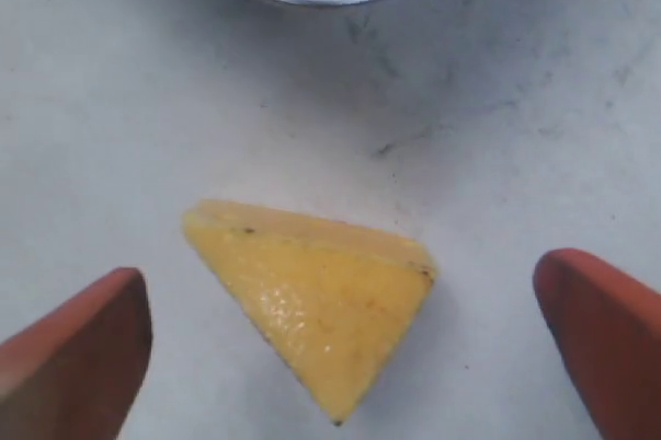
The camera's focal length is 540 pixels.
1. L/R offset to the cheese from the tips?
Left 0.5 centimeters.
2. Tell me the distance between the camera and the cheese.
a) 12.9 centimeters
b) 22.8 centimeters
a
